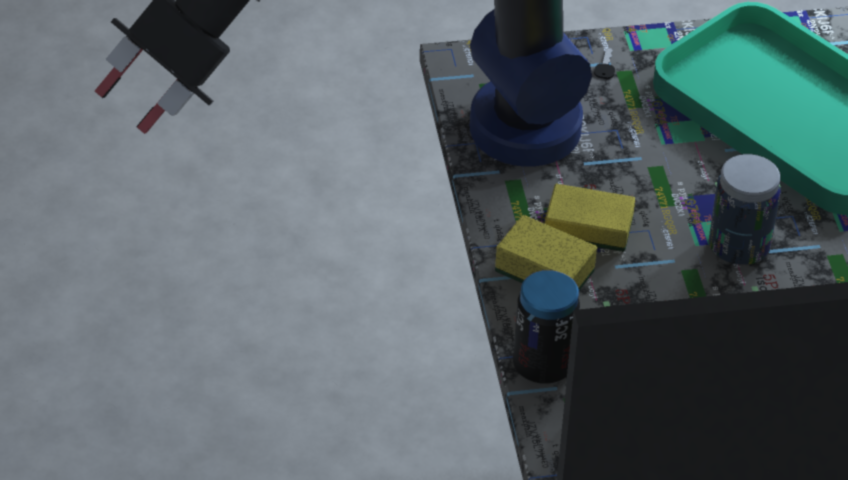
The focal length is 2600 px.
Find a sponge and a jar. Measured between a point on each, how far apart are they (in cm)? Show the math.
Sponge: at (592, 215), depth ≈ 287.7 cm
Jar: at (544, 326), depth ≈ 267.2 cm
Difference in the image plane ≈ 13.2 cm
Depth difference = 287.7 - 267.2 = 20.5 cm
Total distance = √(difference in the image plane² + depth difference²) = √(13.2² + 20.5²) = 24.4 cm
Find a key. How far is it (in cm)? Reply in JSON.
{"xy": [605, 67], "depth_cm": 309.6}
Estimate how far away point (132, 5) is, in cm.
420.4
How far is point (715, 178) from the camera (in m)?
2.97
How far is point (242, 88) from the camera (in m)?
4.07
